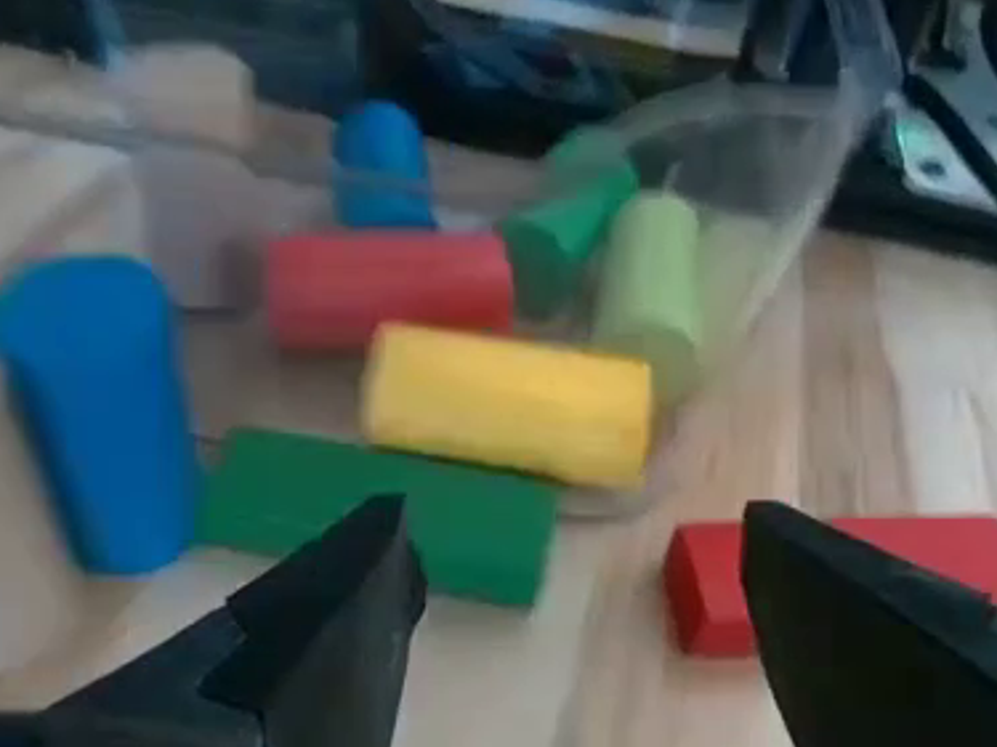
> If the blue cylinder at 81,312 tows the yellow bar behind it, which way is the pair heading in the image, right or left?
Left.
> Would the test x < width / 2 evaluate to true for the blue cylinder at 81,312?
Yes.
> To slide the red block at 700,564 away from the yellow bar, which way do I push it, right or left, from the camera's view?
Right.
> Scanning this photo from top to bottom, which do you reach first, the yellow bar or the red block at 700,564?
The yellow bar.
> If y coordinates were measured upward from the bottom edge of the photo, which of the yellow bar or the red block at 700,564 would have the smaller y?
The red block.
